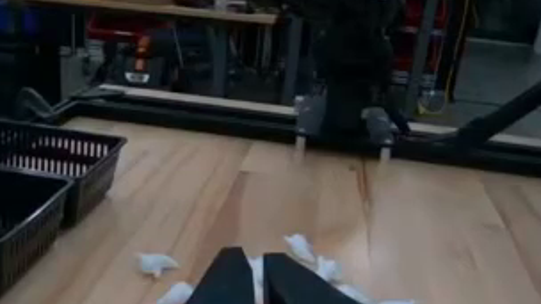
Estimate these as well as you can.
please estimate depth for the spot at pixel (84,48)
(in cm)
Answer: Approx. 367.7 cm.
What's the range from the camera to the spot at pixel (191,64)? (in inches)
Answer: Approx. 119.9 in.
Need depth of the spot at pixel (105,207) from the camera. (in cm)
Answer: Approx. 51.8 cm.
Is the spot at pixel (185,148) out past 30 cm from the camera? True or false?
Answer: True.
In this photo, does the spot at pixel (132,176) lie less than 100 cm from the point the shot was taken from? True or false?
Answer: True.
